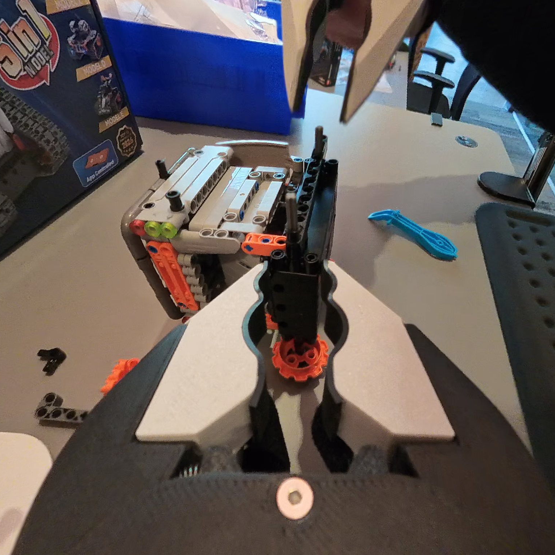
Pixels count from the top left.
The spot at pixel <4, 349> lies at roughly 20.7 cm from the camera.
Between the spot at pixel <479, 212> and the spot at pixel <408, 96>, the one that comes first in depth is the spot at pixel <479, 212>.
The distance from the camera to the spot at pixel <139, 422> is 6.6 cm.
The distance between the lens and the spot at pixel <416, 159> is 41.8 cm.
